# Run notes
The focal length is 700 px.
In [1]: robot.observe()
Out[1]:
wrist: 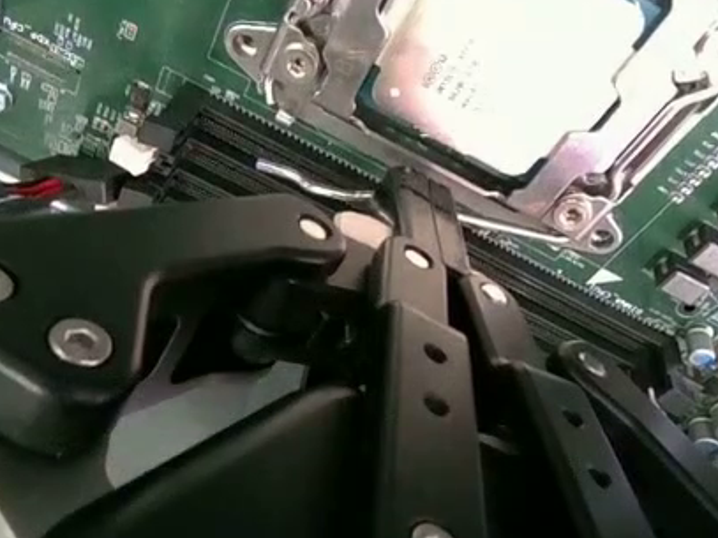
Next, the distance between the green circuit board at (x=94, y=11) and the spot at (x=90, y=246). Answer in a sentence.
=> As the crow flies, the green circuit board at (x=94, y=11) to the spot at (x=90, y=246) is 9 centimeters.
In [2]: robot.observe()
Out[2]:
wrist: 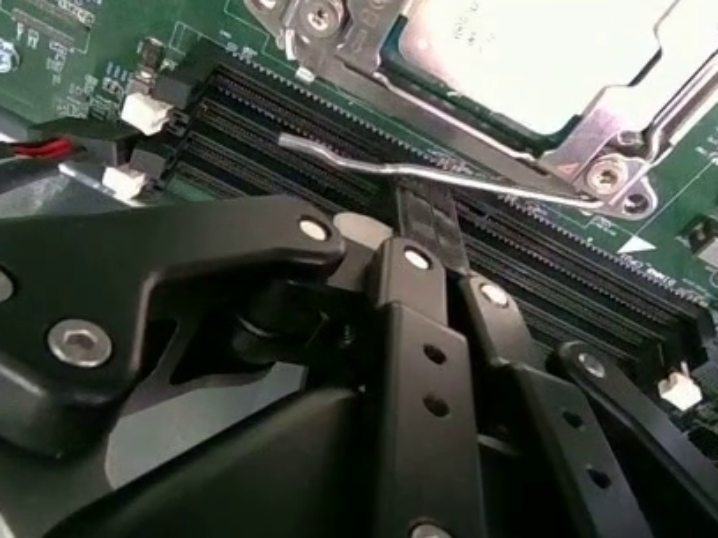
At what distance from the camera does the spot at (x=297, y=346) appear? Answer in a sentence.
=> From where the picture was taken, the spot at (x=297, y=346) is about 11 centimeters away.
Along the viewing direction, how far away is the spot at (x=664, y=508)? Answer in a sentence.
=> The distance between the lens and the spot at (x=664, y=508) is 10 centimeters.
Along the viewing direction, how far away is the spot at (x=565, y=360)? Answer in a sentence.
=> The camera depth at the spot at (x=565, y=360) is 12 centimeters.
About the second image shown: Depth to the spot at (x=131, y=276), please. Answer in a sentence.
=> The depth of the spot at (x=131, y=276) is 8 centimeters.
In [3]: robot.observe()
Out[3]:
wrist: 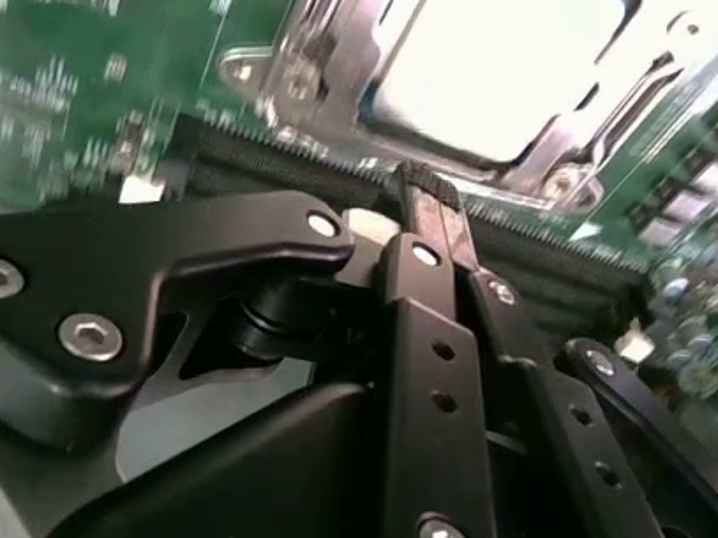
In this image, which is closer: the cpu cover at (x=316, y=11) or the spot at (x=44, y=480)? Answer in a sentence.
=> Comparing how far the cpu cover at (x=316, y=11) and the spot at (x=44, y=480) are from the camera, the nearer is the spot at (x=44, y=480).
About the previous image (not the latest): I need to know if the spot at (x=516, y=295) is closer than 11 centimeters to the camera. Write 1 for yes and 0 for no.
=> 0
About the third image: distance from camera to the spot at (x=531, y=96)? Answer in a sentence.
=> Along the camera's viewing axis, the spot at (x=531, y=96) is 15 centimeters out.
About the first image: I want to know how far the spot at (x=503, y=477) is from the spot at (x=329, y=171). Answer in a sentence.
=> Between the spot at (x=503, y=477) and the spot at (x=329, y=171), the distance is 9 centimeters.
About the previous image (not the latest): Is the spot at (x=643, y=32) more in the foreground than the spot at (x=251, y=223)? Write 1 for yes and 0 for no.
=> 0
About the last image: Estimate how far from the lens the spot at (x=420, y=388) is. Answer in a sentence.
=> The spot at (x=420, y=388) is at a depth of 8 centimeters.
